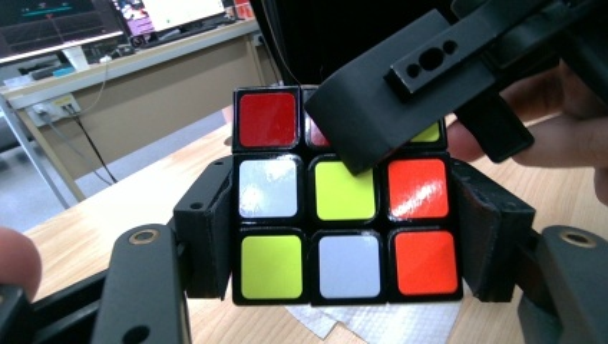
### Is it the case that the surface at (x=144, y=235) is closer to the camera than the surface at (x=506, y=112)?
Yes

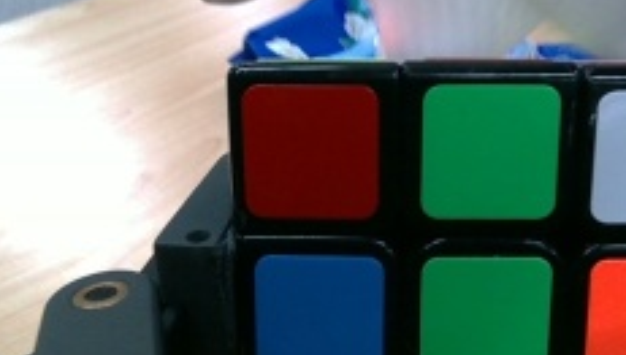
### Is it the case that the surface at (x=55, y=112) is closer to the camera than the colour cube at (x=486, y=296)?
No

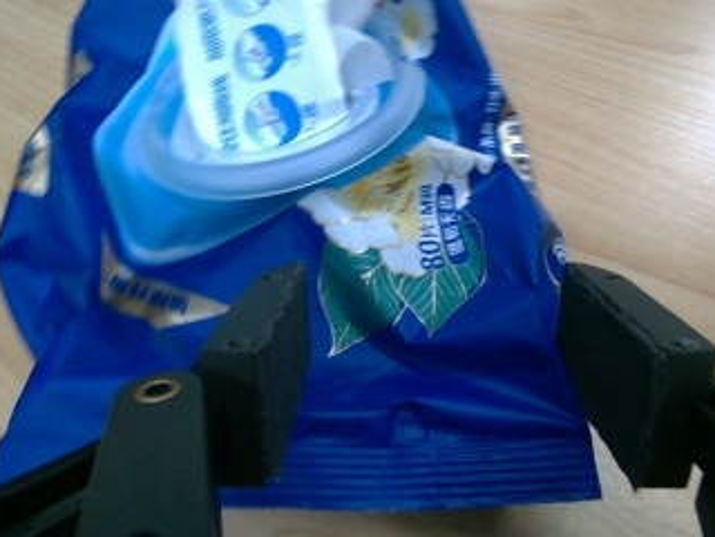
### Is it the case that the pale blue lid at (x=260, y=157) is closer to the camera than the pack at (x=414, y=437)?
No

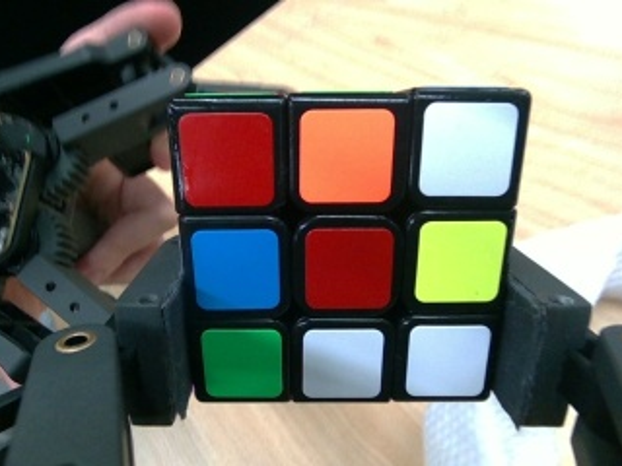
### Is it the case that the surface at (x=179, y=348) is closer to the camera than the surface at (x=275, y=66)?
Yes

